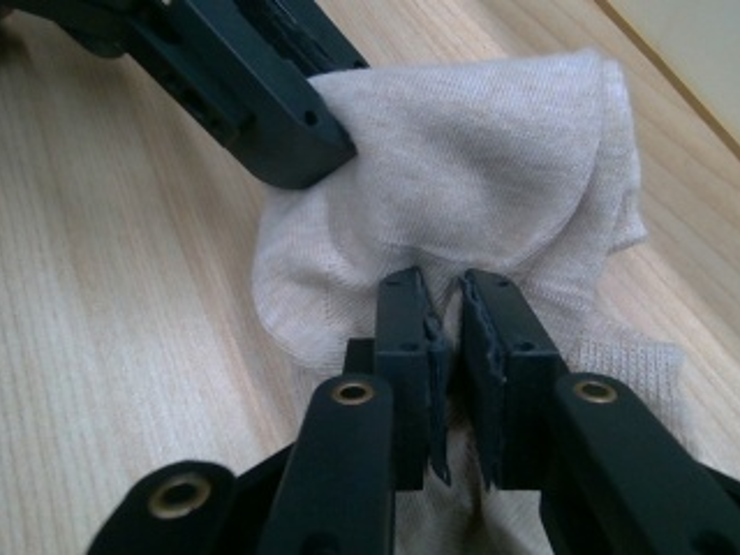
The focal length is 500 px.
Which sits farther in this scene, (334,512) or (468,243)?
(468,243)

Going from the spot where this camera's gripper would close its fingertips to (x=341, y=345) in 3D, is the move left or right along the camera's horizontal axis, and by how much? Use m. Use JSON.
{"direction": "left", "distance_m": 0.021}

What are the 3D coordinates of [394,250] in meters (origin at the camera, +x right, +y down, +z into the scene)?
(0.004, -0.005, 0.088)

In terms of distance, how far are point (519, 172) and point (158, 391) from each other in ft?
0.300

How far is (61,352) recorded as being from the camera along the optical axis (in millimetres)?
122

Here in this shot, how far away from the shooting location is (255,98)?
91 mm

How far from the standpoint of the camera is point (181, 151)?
0.147 metres

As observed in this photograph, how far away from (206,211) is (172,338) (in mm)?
36

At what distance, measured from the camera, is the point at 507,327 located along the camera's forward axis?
2.88 inches

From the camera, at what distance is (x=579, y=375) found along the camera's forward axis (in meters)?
0.067

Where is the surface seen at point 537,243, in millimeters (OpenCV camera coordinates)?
(29, -6, 85)

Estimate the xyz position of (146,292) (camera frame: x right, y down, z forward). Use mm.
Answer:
(-55, 4, 128)

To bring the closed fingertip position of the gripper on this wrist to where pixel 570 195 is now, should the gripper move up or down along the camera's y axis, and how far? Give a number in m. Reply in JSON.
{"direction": "up", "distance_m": 0.020}

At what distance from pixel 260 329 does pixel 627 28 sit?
0.504 ft

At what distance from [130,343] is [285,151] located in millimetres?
66

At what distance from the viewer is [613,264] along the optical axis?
0.416 ft

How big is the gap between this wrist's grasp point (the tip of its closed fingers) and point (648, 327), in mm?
54

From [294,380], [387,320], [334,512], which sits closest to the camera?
[334,512]

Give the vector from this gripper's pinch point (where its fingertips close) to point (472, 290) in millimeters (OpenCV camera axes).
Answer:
(2, -4, -27)

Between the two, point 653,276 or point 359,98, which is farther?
point 653,276

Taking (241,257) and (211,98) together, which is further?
(241,257)

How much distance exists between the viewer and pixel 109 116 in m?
0.154

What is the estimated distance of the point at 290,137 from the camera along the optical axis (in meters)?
0.086

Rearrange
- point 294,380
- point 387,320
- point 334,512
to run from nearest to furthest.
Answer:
point 334,512
point 387,320
point 294,380

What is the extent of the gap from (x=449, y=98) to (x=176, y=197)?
0.089 metres

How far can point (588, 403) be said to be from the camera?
6.1 centimetres

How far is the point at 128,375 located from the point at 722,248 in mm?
153
